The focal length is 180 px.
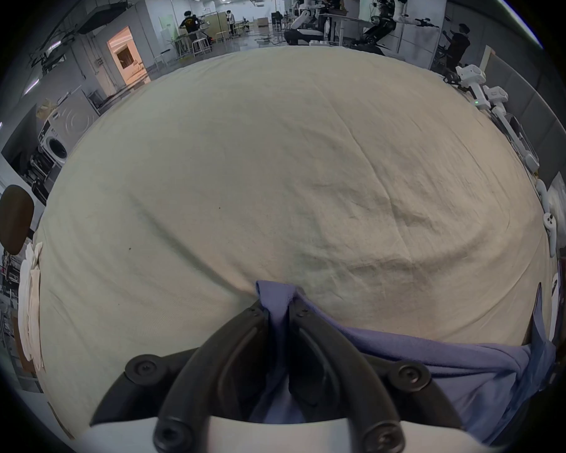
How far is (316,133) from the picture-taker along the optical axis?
0.15 metres

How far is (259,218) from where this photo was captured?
118mm

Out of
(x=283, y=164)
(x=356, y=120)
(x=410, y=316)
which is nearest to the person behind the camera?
(x=410, y=316)

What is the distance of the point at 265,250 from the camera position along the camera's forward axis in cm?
10.8

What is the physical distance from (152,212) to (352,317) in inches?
6.73

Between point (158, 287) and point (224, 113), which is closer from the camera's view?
point (158, 287)

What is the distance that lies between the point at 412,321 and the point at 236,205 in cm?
14.6

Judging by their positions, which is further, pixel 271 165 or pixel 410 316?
pixel 271 165

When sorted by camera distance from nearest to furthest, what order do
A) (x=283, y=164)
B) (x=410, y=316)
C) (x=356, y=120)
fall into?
(x=410, y=316), (x=283, y=164), (x=356, y=120)

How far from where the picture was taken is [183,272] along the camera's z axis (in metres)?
0.10

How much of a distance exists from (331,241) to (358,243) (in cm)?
1.8

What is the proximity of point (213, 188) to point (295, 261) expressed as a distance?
0.09 metres

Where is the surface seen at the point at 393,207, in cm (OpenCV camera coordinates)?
(8.4, -1.5, 11.7)

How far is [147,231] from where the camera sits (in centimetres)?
11.9

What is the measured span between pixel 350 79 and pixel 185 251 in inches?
13.83

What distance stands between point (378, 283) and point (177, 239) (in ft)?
0.46

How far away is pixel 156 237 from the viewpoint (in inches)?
4.57

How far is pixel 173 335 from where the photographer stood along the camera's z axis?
0.09 metres

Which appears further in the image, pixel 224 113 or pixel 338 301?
pixel 224 113

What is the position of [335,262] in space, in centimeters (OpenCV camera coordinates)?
(3.2, 2.2, 10.3)

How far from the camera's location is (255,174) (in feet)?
0.44

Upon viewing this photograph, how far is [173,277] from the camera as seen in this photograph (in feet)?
0.34

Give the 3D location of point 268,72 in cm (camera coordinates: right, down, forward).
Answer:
(-2.7, -28.5, 24.6)
